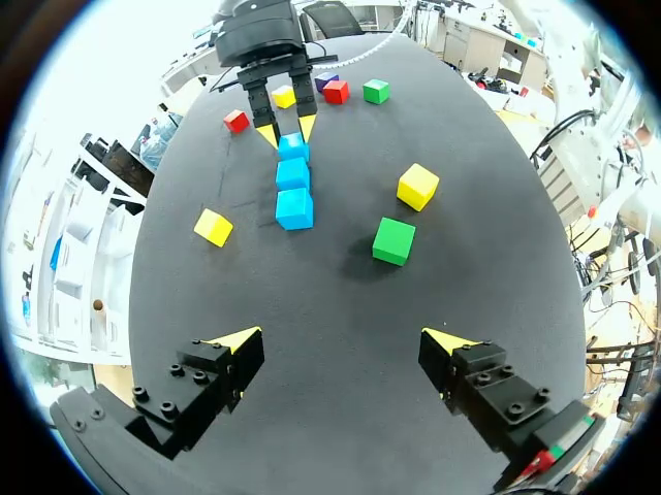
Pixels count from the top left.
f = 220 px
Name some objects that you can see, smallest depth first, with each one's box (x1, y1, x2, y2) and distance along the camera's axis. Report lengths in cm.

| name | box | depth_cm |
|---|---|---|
| green cube | [373, 218, 416, 266] | 17.5 |
| yellow cube | [397, 163, 440, 211] | 18.7 |
| blue cube | [276, 188, 314, 230] | 19.8 |
| yellow cube | [194, 209, 233, 248] | 20.8 |
| blue cube | [276, 158, 310, 191] | 21.3 |
| blue cube | [279, 132, 310, 162] | 22.8 |
| green cube | [363, 79, 389, 104] | 25.6 |
| red cube | [323, 80, 349, 104] | 26.6 |
| purple cube | [314, 72, 339, 93] | 27.8 |
| red cube | [223, 110, 250, 133] | 28.2 |
| yellow cube | [272, 85, 295, 108] | 28.4 |

